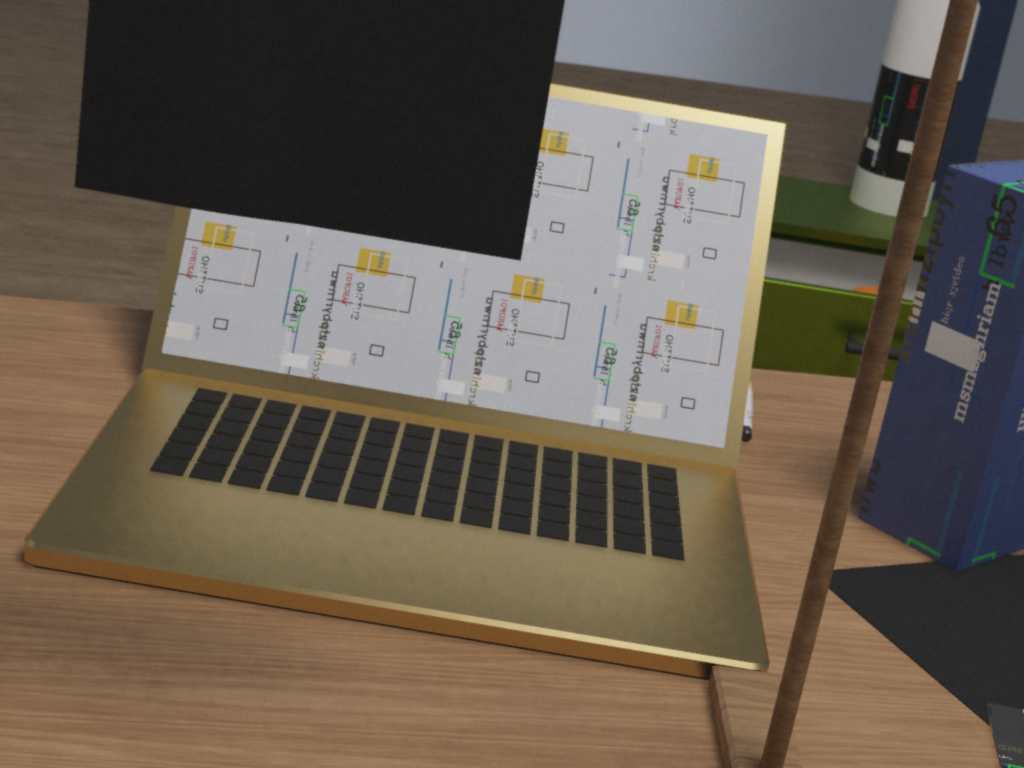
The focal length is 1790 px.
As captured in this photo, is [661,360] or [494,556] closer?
[494,556]

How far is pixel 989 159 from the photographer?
16.354ft

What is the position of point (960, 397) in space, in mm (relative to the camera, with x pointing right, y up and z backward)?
(231, -7, -922)

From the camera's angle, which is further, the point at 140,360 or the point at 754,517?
the point at 140,360

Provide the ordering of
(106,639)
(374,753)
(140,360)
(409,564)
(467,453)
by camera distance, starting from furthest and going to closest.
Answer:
(140,360) → (467,453) → (409,564) → (106,639) → (374,753)

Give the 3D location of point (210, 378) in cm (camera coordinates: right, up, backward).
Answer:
(-16.6, 0.3, -98.8)

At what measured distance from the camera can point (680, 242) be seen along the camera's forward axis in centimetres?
101.6

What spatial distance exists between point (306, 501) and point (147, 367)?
0.173 meters

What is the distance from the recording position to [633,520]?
35.55 inches

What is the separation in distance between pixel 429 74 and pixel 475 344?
1.335 ft

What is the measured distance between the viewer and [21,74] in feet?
13.436

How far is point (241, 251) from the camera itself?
1003 millimetres

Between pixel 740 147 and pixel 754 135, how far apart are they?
0.036 feet

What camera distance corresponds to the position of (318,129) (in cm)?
60.7

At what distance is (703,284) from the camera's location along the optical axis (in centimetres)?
101.1

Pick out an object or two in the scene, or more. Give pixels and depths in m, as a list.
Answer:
- laptop (463,410): 0.991 m

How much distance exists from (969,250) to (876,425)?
9.35 inches

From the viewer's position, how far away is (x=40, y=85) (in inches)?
158.63
